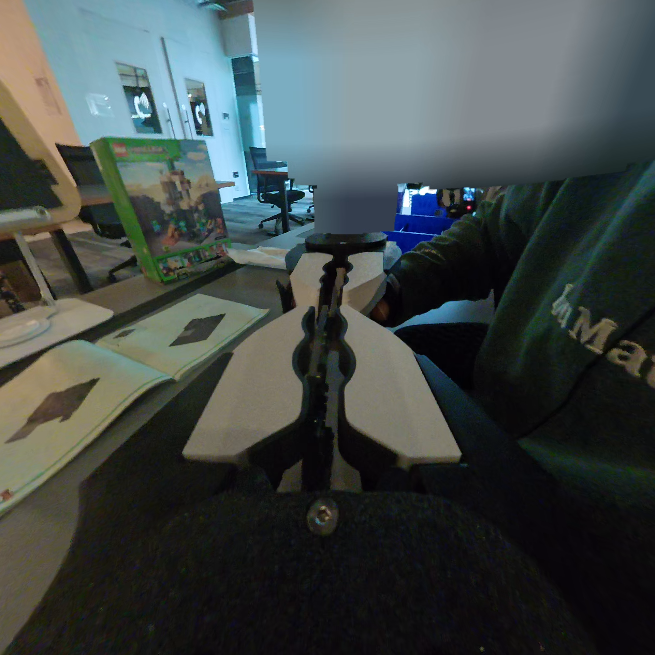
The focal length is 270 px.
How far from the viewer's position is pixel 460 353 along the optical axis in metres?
0.36

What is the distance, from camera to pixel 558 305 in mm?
191

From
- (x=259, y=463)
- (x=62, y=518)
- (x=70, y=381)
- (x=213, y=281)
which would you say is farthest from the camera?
(x=213, y=281)

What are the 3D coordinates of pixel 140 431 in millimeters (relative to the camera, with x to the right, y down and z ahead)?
(-46, 26, 68)

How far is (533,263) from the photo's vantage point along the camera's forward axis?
0.736 ft

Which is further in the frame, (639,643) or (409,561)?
(639,643)

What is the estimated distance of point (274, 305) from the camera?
518 mm

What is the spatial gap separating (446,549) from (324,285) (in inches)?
5.95

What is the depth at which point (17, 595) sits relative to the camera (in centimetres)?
18.1

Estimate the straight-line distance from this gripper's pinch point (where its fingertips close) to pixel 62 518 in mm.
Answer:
275

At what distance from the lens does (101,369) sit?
1.098 ft

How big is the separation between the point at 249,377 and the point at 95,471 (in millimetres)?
270

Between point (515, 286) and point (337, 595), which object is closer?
point (337, 595)

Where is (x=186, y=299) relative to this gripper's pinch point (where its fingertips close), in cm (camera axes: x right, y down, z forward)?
(-28.0, -4.7, 40.3)

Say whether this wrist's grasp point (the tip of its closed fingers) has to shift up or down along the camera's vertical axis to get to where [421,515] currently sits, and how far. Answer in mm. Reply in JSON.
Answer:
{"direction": "down", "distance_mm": 43}

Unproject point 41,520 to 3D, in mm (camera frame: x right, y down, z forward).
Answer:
(-227, 153, 217)

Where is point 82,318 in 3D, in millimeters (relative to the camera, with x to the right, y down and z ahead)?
(-427, -16, 480)

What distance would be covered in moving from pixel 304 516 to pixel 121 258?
362.5cm

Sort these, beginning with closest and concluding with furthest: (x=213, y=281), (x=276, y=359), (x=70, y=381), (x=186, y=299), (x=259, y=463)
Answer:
1. (x=259, y=463)
2. (x=276, y=359)
3. (x=70, y=381)
4. (x=186, y=299)
5. (x=213, y=281)

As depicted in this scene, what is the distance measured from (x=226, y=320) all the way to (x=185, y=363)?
11.7 centimetres

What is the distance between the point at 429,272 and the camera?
33.3cm

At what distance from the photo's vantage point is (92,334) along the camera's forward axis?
0.44 m

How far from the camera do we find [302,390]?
81 mm

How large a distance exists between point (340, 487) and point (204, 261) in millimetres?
600

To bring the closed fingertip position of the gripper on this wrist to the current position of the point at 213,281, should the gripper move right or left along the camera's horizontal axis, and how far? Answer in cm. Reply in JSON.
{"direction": "left", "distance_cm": 25.2}

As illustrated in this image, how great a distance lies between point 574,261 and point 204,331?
1.468ft

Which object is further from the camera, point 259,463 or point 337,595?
point 259,463
